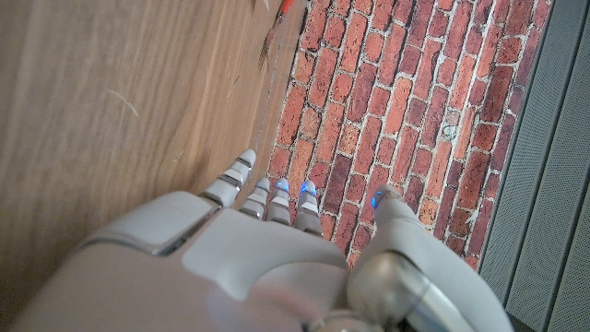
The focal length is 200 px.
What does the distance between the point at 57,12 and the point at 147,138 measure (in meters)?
0.058

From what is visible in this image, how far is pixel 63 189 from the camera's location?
0.245ft

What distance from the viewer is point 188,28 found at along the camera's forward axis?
0.124 metres

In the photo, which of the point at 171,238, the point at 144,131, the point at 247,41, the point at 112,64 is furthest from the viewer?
the point at 247,41

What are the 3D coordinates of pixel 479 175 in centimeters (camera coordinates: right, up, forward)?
(63.9, -0.8, 72.3)

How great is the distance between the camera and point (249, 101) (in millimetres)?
291

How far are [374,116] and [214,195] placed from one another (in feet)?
2.270

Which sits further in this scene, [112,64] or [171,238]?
[112,64]

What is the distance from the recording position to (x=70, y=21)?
0.065 meters

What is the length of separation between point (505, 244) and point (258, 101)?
1753mm

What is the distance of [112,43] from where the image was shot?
8.0 centimetres

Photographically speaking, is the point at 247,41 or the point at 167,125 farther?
the point at 247,41

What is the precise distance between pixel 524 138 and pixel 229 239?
1.870m

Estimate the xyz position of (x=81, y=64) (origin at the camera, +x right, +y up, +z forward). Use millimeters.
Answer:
(-75, 35, 71)

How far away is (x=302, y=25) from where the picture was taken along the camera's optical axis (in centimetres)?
67.0

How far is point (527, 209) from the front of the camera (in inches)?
50.62

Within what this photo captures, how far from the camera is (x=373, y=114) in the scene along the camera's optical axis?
696mm
